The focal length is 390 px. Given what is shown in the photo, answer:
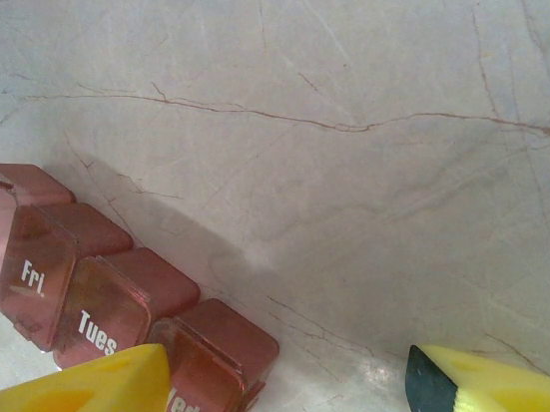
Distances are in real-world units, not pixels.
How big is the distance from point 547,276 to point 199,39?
10.2cm

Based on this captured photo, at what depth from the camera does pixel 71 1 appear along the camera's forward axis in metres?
0.128

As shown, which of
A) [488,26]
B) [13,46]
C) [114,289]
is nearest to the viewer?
[488,26]

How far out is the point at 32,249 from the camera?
11.3 centimetres

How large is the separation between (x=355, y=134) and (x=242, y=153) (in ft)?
0.102

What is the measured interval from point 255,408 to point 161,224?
0.061 m

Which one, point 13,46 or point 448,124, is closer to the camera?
point 448,124

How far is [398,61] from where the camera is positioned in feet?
0.285

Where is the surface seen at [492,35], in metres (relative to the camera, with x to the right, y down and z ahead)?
(0.044, -0.035, 0.079)

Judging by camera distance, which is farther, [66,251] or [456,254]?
[66,251]

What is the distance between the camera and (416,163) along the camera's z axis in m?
0.087

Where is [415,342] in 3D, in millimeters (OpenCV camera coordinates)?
(33, 32, 91)

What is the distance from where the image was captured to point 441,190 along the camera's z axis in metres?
0.086

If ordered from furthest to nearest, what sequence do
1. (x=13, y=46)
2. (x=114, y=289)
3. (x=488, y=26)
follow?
(x=13, y=46) > (x=114, y=289) > (x=488, y=26)

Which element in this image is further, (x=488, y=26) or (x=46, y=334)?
(x=46, y=334)

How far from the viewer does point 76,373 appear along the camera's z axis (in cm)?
7.5

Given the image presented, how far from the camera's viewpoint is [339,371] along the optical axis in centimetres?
10.0

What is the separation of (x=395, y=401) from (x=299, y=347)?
2.7 centimetres

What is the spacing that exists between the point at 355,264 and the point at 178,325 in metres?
0.046

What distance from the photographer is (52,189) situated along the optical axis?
130 millimetres

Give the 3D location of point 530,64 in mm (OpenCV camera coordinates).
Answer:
(50, -28, 76)

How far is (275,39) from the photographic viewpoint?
99 millimetres

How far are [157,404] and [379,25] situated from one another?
98mm
